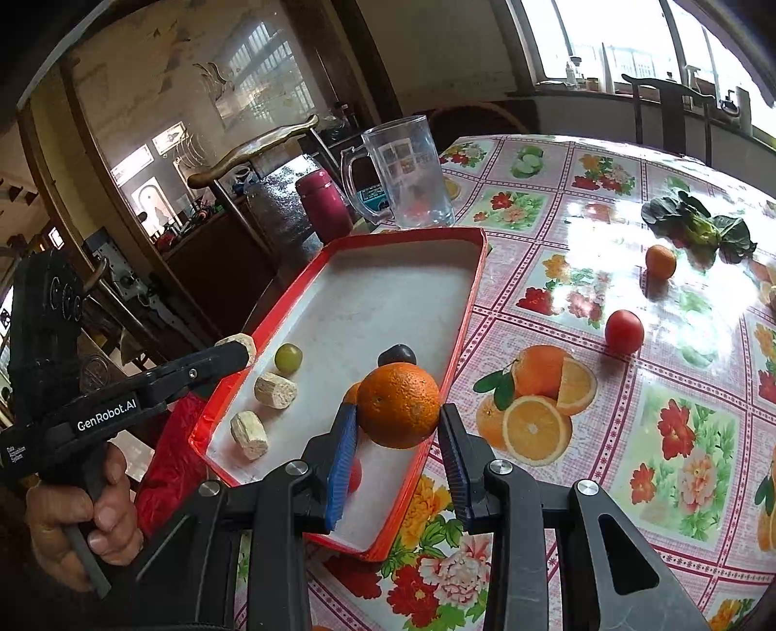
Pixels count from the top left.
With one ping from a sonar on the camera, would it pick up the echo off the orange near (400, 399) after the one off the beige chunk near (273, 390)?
no
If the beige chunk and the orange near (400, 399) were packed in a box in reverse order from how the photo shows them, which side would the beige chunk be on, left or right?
right
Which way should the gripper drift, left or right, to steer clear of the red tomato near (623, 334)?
left
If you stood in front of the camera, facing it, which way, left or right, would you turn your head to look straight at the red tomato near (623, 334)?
left
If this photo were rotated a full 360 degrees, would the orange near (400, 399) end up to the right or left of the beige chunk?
right
